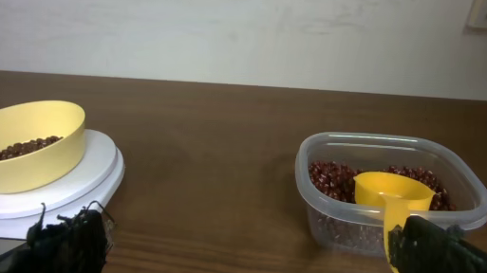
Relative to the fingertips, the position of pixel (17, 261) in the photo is lower.
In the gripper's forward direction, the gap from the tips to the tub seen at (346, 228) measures 128 millimeters.
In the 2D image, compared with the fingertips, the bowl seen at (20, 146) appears higher.
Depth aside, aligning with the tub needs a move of 77 millimeters to the right and 126 millimeters down.
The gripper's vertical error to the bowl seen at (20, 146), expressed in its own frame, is 104 millimeters down.
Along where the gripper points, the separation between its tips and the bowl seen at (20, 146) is 227 millimeters.
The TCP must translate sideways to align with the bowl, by 268 millimeters to the left.
